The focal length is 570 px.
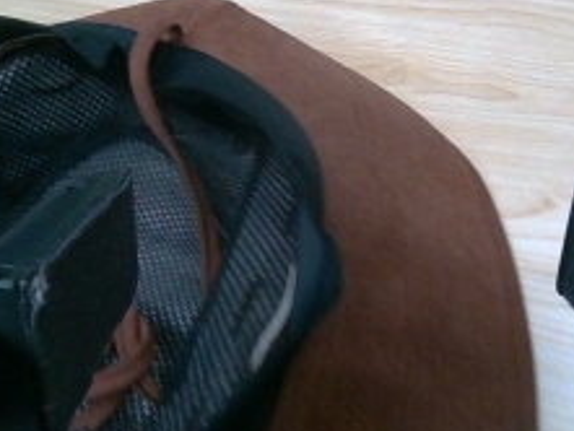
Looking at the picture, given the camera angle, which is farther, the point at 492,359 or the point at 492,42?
the point at 492,42

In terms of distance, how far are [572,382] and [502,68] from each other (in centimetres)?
15.6

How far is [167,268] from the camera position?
231 mm

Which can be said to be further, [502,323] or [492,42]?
[492,42]

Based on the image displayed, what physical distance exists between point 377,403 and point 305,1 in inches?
9.39

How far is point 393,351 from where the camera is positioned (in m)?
0.20

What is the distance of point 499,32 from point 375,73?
2.83 inches

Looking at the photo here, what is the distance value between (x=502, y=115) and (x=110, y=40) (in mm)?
178

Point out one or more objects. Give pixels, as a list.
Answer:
- thin brown cord (172, 144)

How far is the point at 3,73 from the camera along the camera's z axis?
0.22 metres

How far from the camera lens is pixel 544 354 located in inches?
7.98

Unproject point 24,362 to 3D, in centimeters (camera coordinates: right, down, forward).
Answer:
(-3.0, 1.7, 6.6)

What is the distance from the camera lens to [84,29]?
22.1 centimetres

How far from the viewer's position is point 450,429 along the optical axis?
18.6 centimetres

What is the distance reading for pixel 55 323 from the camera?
0.07 meters

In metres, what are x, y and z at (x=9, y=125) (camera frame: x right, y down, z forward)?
(-0.115, -0.037, 0.232)

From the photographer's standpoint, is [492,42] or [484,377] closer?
[484,377]

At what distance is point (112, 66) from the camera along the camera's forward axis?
0.23 m
